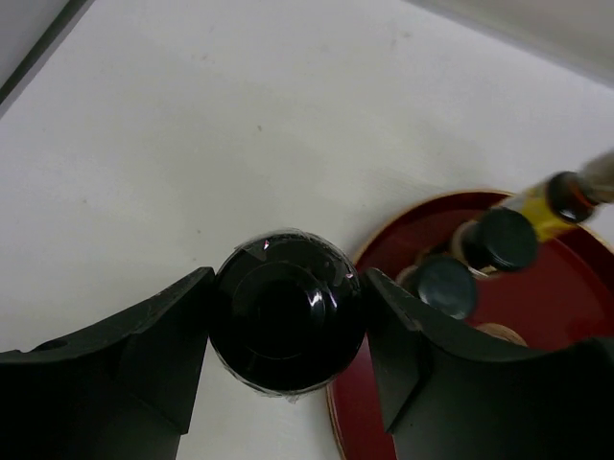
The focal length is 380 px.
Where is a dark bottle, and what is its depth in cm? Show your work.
Location: (286, 331)
Edge pixels: (287, 231), (287, 396)
Size in the image = 396 - 231 = 165 px
Real size ≈ 5.5 cm
Depth = focal length · real size / size in the image = 380 · 5.5 / 165 = 12.7 cm
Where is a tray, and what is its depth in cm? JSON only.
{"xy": [556, 317], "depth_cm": 33.0}
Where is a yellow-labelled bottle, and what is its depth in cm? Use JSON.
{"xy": [549, 196], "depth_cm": 24.3}
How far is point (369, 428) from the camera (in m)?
0.29
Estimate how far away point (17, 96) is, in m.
0.33
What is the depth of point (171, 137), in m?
0.34
